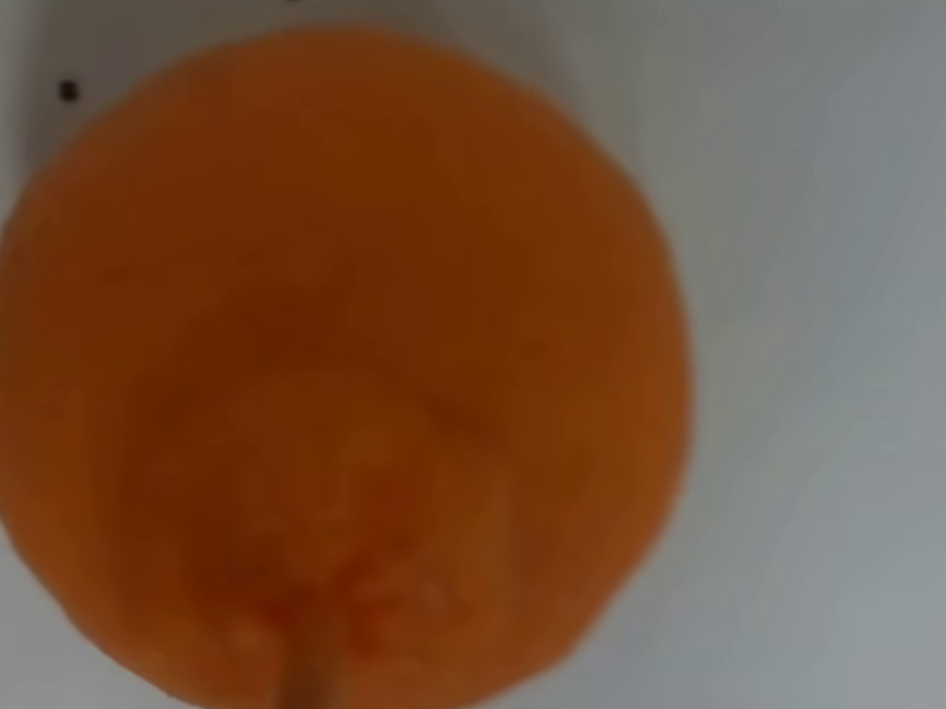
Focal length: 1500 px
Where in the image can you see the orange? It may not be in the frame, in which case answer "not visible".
(333, 375)
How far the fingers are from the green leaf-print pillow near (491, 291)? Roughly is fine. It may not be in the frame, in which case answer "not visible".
not visible
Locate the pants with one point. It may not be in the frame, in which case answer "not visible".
not visible
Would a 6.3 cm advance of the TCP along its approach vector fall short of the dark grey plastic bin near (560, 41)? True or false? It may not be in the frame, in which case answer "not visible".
not visible
